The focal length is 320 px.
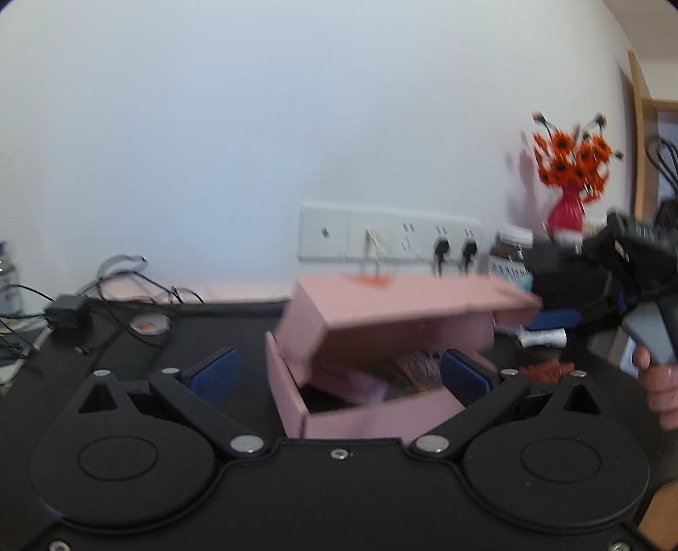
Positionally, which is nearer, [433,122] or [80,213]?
[80,213]

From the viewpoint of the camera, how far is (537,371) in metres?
0.323

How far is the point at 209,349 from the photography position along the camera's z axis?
0.342 metres

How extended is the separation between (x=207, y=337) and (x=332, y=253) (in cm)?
27.1

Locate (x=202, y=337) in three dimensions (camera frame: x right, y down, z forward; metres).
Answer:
(-0.173, 0.077, 0.367)

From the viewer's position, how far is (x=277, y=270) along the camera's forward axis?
1.746 feet

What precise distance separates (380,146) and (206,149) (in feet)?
1.007

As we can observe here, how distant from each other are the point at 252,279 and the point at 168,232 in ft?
0.531

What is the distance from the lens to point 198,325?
1.305 ft

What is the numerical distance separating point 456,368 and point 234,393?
0.733ft

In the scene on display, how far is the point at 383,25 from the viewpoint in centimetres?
47.5

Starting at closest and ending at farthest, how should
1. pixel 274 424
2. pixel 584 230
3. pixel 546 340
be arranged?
1. pixel 274 424
2. pixel 546 340
3. pixel 584 230

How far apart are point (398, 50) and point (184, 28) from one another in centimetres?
40.3

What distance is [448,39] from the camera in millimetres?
529

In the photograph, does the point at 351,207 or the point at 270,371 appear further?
the point at 351,207

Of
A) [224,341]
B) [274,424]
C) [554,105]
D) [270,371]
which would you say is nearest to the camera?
[274,424]

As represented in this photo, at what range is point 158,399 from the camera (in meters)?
0.078

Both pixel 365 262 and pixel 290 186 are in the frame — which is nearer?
pixel 290 186

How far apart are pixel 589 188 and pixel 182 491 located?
2.914 feet

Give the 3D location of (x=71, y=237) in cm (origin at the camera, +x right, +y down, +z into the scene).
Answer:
(-44.1, -6.3, 38.0)

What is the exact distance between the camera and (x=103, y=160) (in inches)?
14.76

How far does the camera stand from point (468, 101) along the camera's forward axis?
1.928 ft

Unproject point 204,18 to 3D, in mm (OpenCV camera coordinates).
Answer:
(-227, -433, 364)
